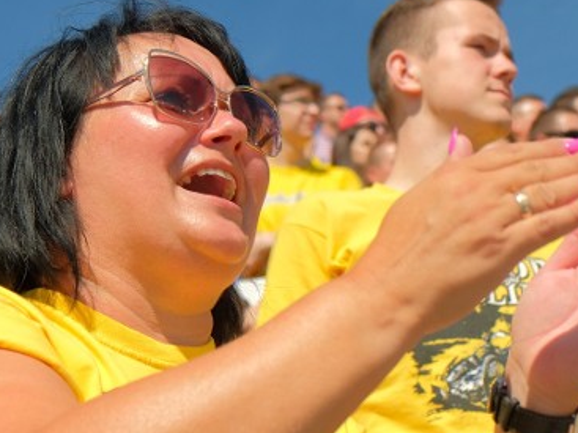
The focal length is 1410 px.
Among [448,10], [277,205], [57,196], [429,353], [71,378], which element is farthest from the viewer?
[277,205]

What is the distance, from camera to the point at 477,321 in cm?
336

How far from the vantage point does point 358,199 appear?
3605mm

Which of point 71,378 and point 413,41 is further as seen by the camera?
point 413,41

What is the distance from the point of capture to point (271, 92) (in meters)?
8.74

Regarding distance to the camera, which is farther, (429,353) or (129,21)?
(429,353)

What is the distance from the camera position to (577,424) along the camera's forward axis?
5.96 ft

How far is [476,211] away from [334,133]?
9.92 meters

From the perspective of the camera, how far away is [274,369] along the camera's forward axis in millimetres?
1386

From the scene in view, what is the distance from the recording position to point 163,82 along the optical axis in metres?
2.10

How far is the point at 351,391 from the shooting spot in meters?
1.40

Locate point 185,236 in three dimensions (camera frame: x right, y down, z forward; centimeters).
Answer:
(-14, 3, 196)

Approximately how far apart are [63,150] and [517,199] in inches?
34.9

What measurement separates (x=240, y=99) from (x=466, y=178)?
88 centimetres

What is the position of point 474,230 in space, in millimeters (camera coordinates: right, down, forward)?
(187, 14, 1424)

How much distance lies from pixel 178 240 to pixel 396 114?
95.8 inches

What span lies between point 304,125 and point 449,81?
4433mm

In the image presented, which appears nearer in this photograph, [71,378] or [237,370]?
[237,370]

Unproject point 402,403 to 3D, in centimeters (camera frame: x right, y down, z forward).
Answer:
(26, 43, 323)

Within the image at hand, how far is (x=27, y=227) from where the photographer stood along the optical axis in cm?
204

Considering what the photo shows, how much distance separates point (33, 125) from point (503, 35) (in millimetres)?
2405

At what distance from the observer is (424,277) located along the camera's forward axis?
142cm

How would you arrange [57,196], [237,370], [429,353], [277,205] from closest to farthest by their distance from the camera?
[237,370] < [57,196] < [429,353] < [277,205]
